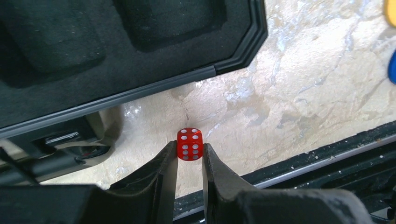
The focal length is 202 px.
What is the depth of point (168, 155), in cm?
11.2
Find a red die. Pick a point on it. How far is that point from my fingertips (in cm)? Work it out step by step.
Where the fingertips would meet: at (190, 146), depth ≈ 14.8 cm
Red die: at (190, 144), depth ≈ 13.7 cm
Forward = object depth - fingertip depth = 13.7 - 14.8 = -1.1 cm
Right of the fingertips ≈ 0.0 cm
Down from the fingertips ≈ -0.3 cm
Distance = √(forward² + right² + down²) = √((-1.1)² + 0.0² + (-0.3)²) = 1.1 cm
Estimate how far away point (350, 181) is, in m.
0.216
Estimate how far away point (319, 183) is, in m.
0.218
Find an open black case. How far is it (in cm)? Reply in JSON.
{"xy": [234, 63], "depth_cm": 9.0}
